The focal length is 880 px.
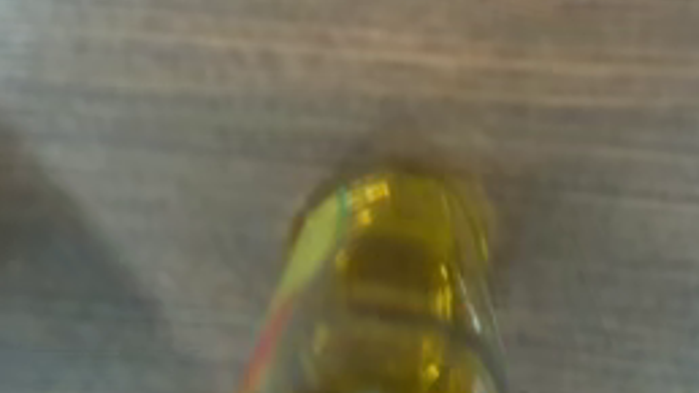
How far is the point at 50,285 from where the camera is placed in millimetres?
218

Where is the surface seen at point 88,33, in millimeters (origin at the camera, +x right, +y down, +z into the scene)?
(-60, -38, 202)

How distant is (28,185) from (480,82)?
0.110m

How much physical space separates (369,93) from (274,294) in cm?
5.3

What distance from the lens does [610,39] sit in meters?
0.194

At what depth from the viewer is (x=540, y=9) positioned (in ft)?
0.634

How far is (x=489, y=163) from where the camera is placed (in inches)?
7.98

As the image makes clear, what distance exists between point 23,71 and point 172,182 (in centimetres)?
4.3

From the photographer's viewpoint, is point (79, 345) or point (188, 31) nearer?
point (188, 31)

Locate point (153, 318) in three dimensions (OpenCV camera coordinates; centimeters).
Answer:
(-4.8, 2.9, 21.9)

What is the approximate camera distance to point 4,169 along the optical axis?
0.212 m

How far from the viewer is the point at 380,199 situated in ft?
0.667

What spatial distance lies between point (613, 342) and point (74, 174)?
13.5 centimetres

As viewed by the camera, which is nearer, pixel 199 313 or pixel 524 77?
pixel 524 77

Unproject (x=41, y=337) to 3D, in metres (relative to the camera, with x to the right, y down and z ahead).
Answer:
(-0.076, 0.035, 0.222)

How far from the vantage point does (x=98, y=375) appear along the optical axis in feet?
0.733

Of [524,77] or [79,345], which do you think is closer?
[524,77]

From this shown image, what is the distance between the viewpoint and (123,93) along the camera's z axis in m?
0.205

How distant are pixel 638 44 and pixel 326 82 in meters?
0.071

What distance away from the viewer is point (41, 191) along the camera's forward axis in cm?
21.3

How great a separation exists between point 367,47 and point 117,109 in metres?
0.060
